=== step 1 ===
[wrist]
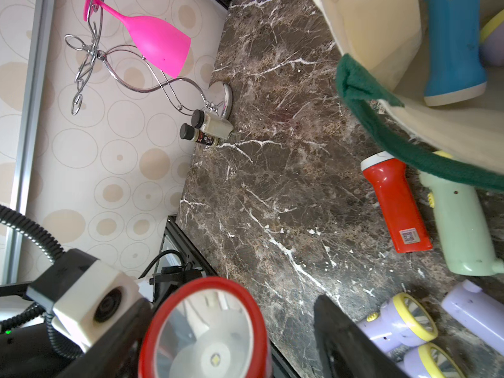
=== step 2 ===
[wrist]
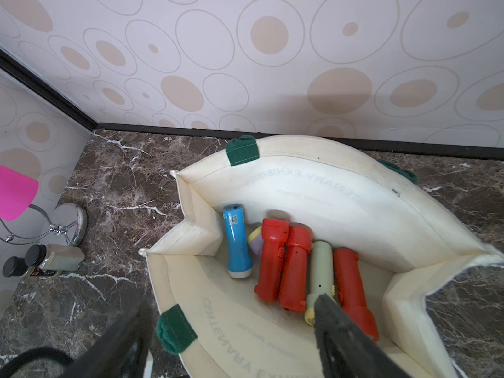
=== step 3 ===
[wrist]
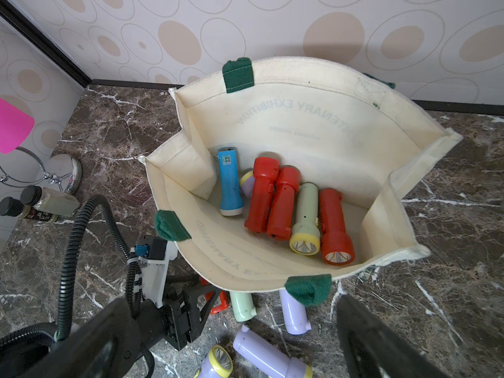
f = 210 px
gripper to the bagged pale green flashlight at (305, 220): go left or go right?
Right for the bagged pale green flashlight at (305, 220).
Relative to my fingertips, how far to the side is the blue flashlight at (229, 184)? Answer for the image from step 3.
Maybe 8 mm left.
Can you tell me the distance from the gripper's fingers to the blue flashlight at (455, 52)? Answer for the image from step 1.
Something like 312 mm.
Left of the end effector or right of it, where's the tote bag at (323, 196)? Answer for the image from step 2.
My answer: right.
